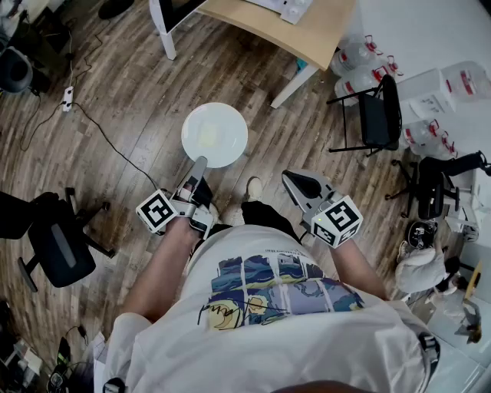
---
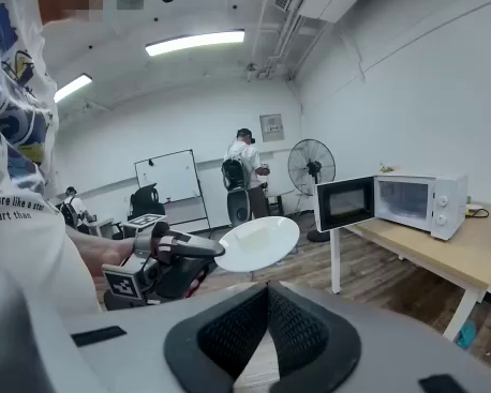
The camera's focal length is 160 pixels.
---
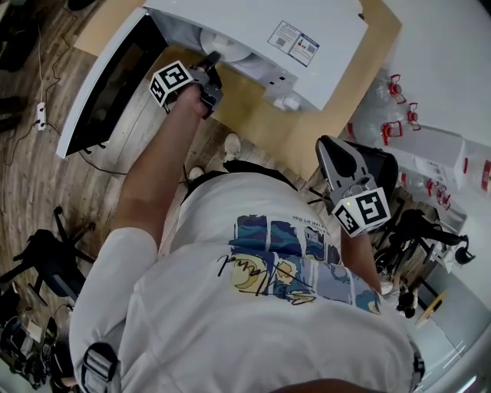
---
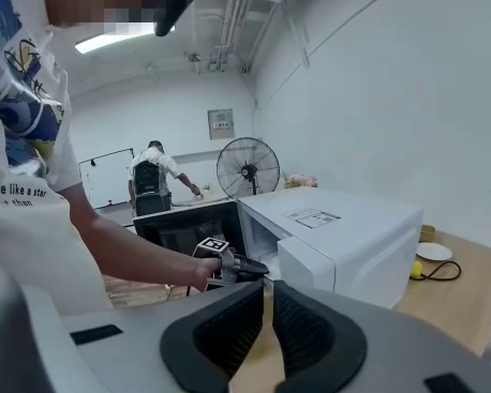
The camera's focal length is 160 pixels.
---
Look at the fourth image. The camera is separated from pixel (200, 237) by 0.53 metres.
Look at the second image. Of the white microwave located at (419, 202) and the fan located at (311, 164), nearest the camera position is the white microwave.
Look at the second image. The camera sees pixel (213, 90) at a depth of 2.82 metres.
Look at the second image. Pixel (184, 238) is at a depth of 0.26 metres.
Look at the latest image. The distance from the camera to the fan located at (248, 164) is 1.85 metres.
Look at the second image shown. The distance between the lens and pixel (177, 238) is 0.27 metres.
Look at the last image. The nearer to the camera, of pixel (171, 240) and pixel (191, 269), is pixel (191, 269).
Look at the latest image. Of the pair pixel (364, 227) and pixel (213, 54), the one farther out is pixel (213, 54).
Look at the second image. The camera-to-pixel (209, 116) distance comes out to 2.88 metres.
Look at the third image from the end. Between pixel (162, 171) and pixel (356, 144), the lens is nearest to pixel (356, 144).
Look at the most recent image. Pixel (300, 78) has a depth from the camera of 1.37 metres.
